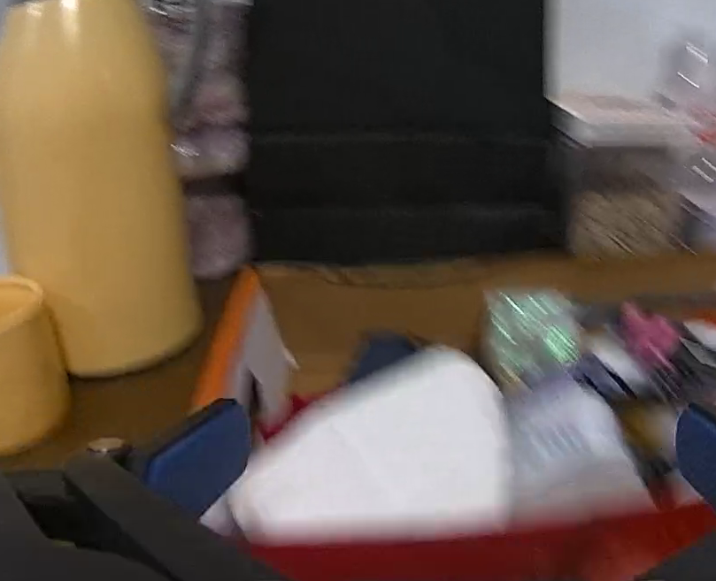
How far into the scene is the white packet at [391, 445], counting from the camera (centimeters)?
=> 24.3 centimeters
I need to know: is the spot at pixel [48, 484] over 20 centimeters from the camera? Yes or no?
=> no
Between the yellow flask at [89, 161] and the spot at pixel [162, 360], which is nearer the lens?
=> the yellow flask at [89, 161]
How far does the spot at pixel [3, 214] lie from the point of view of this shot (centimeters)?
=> 40.2 centimeters
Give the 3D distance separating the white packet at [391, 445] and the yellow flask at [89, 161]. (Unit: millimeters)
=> 270 millimeters
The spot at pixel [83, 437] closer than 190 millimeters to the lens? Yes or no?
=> no
